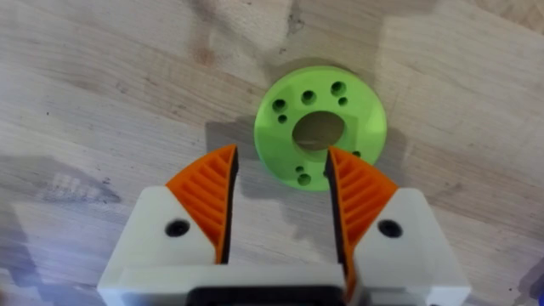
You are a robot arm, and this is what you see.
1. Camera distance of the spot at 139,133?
Somewhere near 235 millimeters.
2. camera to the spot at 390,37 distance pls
That's 205 millimeters.
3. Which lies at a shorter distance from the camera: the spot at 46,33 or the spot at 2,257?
The spot at 46,33 is closer.
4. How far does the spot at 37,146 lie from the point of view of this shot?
241 millimeters or so.
